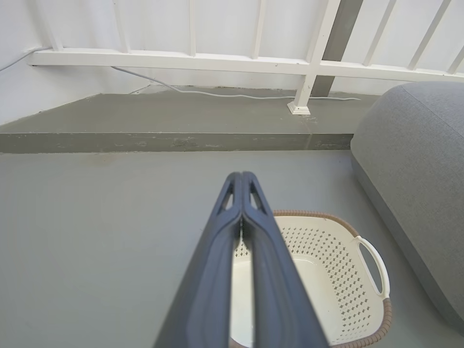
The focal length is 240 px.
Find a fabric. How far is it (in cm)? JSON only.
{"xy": [451, 162], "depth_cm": 41.3}
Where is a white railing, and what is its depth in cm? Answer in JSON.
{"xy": [96, 57], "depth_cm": 66.3}
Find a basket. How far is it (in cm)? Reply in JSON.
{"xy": [352, 307], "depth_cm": 43.6}
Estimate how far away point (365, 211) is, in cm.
67.2
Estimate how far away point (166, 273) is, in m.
0.51
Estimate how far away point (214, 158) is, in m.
0.77
